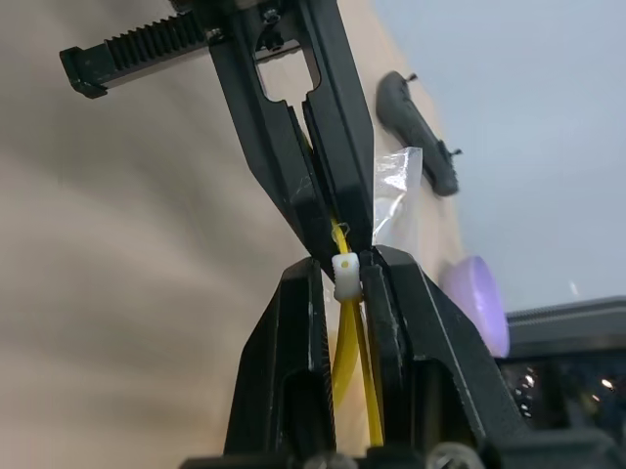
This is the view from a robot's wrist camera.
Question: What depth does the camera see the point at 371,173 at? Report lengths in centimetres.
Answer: 10.1 centimetres

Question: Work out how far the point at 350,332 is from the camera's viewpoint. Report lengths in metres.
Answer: 0.091 metres

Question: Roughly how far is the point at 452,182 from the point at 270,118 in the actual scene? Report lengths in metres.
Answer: 0.488 metres

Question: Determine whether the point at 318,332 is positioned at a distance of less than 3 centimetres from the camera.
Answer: No

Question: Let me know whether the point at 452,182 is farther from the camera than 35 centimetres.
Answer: Yes

